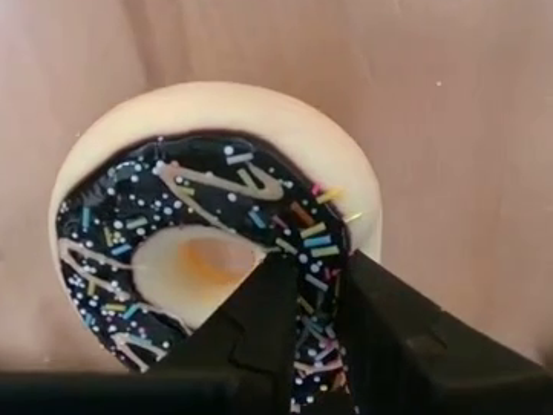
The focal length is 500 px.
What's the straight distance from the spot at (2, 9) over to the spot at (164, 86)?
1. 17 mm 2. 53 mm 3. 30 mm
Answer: 2. 53 mm
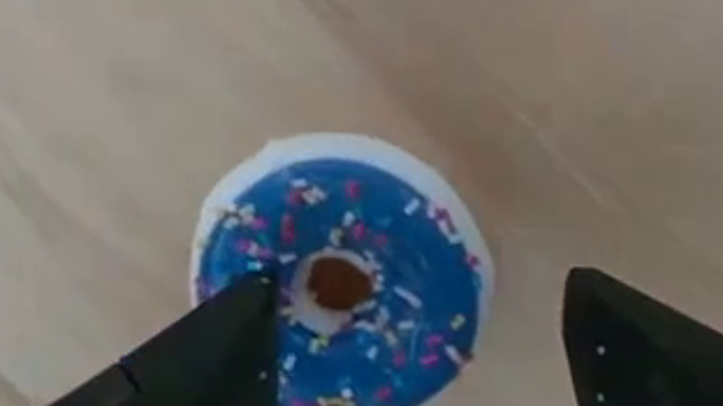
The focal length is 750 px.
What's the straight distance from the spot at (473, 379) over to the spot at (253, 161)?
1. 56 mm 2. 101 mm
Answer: 1. 56 mm
